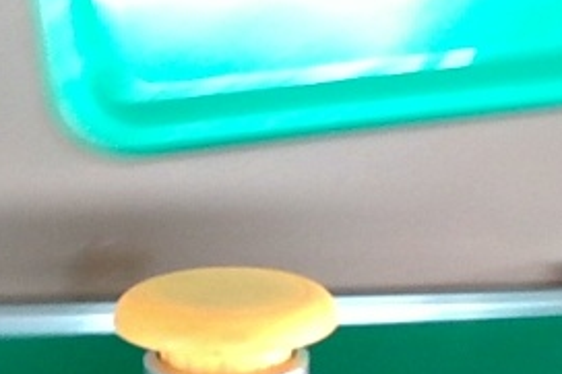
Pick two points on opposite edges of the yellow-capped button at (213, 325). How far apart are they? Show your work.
Real size ≈ 3.9 cm
Endpoints: (116, 325), (335, 325)
Size in pixels = 335 − 116 = 219 px
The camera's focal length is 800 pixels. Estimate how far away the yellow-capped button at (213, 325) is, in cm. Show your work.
Distance from the camera = focal length × real size / size in pixels = 800 × 3.9 / 219 = 14.2 cm
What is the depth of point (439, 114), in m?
0.308
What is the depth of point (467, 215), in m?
0.336
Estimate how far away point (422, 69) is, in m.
0.323
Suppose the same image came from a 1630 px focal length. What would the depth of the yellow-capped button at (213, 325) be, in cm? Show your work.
Distance from the camera = focal length × real size / size in pixels = 1630 × 3.9 / 219 = 29.0 cm
